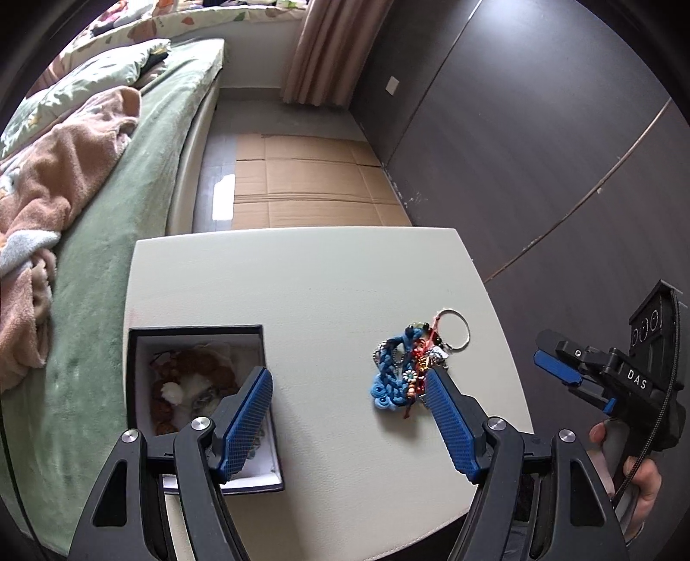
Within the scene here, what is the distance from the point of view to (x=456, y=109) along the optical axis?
2.228ft

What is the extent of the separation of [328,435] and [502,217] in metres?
0.712

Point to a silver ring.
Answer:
(453,330)

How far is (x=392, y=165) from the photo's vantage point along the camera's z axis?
1.093 m

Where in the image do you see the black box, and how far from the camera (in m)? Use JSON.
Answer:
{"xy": [196, 334], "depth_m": 0.164}

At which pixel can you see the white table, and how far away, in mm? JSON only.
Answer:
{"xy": [301, 284], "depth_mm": 265}

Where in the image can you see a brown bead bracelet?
(194, 367)

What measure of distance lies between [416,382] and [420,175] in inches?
36.31

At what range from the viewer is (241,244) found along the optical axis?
0.264 m

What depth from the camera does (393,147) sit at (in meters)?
1.057

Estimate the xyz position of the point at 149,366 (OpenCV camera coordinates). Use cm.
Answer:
(-15.6, 5.2, 16.2)

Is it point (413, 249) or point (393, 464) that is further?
point (413, 249)

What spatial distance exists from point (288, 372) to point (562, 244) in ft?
2.121

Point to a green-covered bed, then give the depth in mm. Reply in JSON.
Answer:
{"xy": [142, 172], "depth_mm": 270}

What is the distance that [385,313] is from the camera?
27.8 cm

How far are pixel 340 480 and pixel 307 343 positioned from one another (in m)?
0.129

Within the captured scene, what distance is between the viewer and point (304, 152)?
1065 mm

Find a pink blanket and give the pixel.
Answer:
(51, 181)

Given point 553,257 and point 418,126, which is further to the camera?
point 418,126

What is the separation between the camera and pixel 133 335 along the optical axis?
0.141 meters

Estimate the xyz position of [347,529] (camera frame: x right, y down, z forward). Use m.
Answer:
(0.000, 0.199, 0.167)

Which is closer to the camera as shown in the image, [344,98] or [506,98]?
[506,98]

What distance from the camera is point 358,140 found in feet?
4.061
